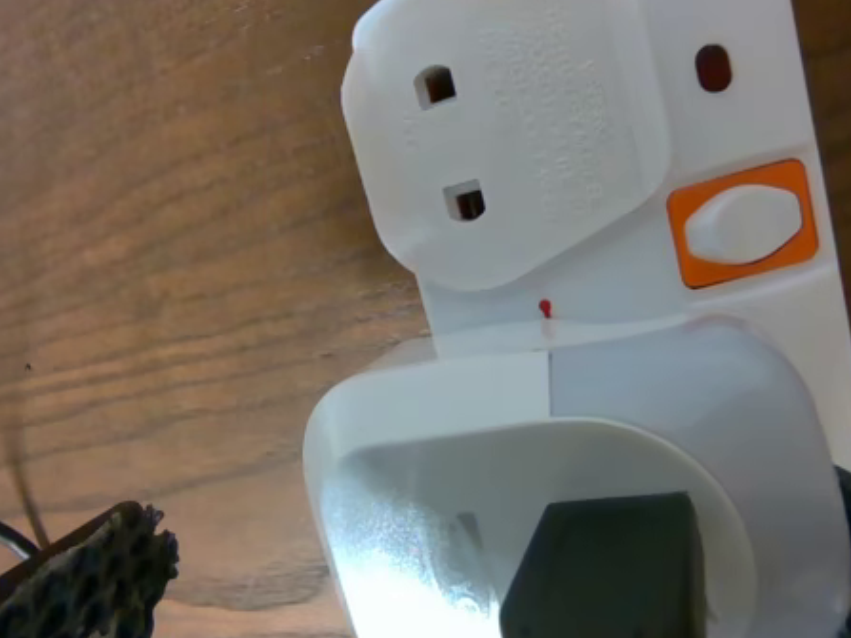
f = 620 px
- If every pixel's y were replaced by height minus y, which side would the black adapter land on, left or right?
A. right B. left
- A
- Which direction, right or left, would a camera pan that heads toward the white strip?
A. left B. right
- B
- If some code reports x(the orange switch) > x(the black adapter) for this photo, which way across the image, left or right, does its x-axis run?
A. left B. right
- B
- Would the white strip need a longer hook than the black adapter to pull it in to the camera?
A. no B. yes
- B
